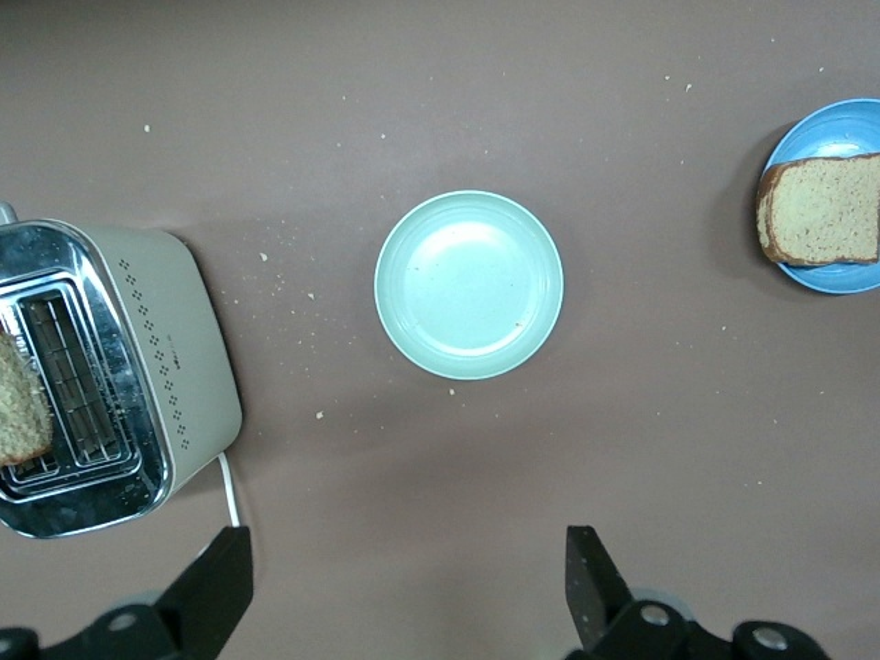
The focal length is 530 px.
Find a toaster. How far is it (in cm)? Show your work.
Location: (107, 312)
Edge pixels: (120, 228), (120, 521)
Apparent size = 521 - 228 = 293 px
True size ~ 24.4 cm
Depth = focal length * true size / apparent size = 530 * 24.4 / 293 = 44.1 cm
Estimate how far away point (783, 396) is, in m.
0.603
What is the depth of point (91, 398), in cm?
44.6
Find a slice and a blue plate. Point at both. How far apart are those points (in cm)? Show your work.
Slice: at (817, 202), depth ~ 53.7 cm
Blue plate: at (469, 268), depth ~ 57.3 cm
Gap across the image ~ 35.8 cm
Depth gap = 57.3 - 53.7 = 3.6 cm
Distance = sqrt(gap across the image**2 + depth gap**2) = sqrt(35.8**2 + 3.6**2) = 36.0 cm
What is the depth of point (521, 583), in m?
0.633
